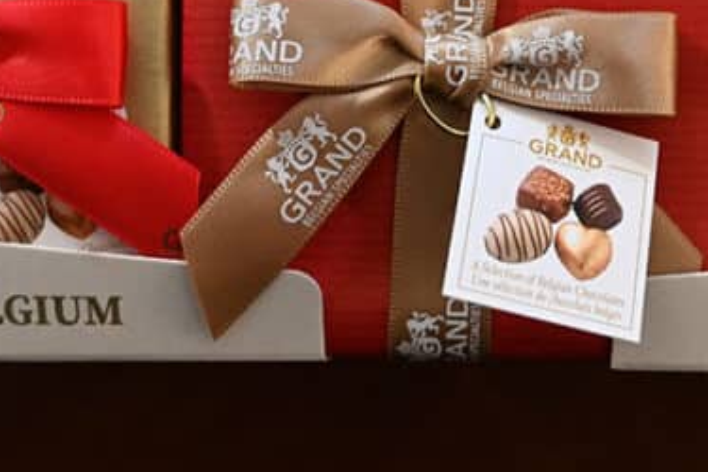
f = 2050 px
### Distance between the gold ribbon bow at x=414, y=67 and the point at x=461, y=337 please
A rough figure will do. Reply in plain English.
Best guess: 0.06 m.

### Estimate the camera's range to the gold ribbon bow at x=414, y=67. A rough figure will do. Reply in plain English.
Roughly 0.41 m.

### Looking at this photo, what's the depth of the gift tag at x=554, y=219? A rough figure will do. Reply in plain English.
Depth: 0.41 m.

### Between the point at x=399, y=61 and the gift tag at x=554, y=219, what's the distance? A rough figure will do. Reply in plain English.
Best guess: 0.04 m.

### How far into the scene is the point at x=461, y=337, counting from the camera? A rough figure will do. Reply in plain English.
0.42 m or so.

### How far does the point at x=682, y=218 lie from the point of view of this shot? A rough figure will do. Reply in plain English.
Somewhere near 0.42 m.

